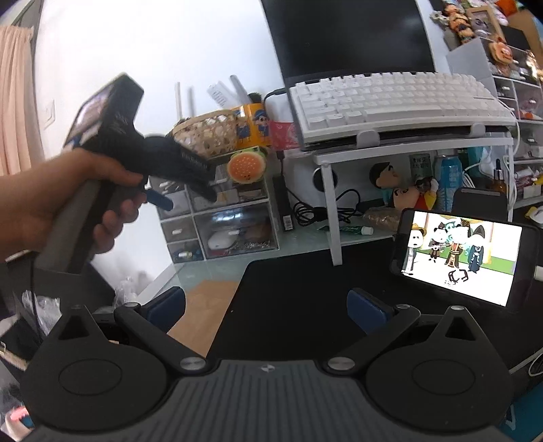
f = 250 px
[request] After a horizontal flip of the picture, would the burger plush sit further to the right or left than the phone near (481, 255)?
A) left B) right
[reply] B) right
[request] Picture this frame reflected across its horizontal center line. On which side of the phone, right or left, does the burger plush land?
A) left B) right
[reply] A) left
